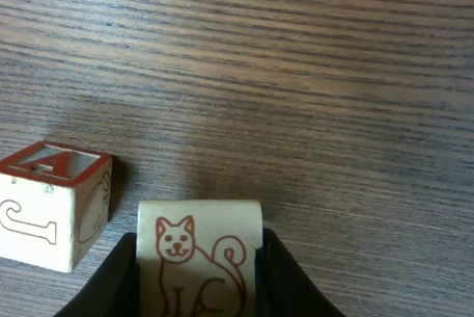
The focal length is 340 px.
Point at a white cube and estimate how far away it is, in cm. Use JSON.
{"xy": [48, 183], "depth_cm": 9.7}
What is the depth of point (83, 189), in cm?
10.2
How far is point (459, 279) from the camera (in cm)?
11.7
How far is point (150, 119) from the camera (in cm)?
11.9
